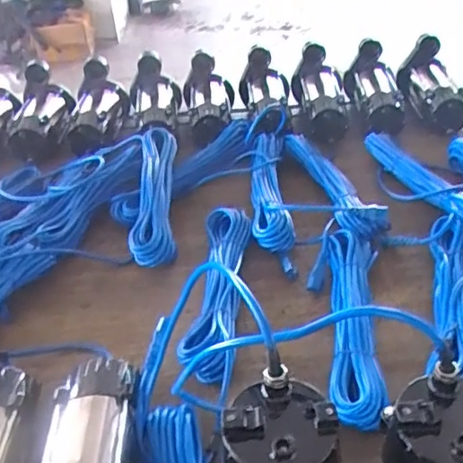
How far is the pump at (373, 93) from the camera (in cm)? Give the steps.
Edges: (360, 44), (397, 133)
Actual size ≈ 21.7 cm
Size in the image = √((397 − 360)² + (133 − 44)²) = 96 px
Focal length ≈ 580 px
Distance = focal length × actual size ÷ size in the image = 580 × 21.7 ÷ 96 = 131.1 cm
